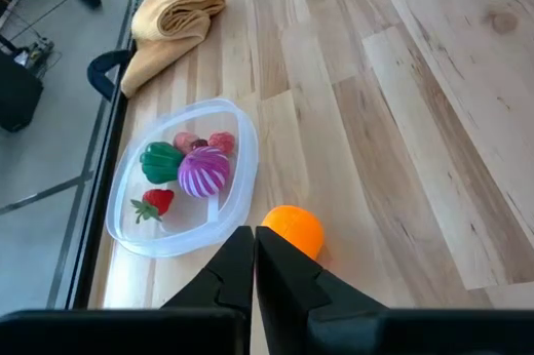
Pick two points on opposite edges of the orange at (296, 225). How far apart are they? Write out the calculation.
Actual span ≈ 5.0 cm
Opposite edges: (272, 209), (324, 244)
Span in pixels = √((324 - 272)² + (244 - 209)²) = 63 px
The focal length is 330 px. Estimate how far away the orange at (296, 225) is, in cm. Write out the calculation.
Depth = focal length · actual span / span in pixels = 330 · 5.0 / 63 = 26.2 cm
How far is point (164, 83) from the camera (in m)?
0.517
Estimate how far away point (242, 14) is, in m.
0.498
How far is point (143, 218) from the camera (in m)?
0.391
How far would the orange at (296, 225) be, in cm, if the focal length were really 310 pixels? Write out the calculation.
Depth = focal length · actual span / span in pixels = 310 · 5.0 / 63 = 24.6 cm
